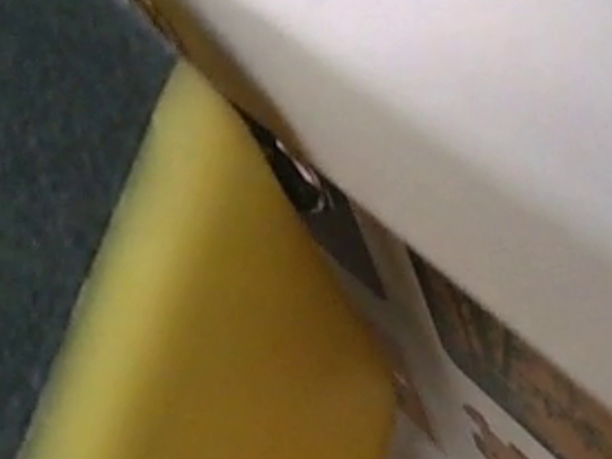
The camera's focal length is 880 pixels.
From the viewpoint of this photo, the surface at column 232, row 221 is 57 millimetres away.
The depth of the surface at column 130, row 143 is 56 millimetres.
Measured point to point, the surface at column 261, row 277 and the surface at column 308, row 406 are 13 millimetres apart.
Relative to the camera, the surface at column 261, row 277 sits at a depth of 60 millimetres.
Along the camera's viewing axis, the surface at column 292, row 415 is 66 millimetres out.
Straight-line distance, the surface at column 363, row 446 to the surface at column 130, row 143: 35 millimetres.
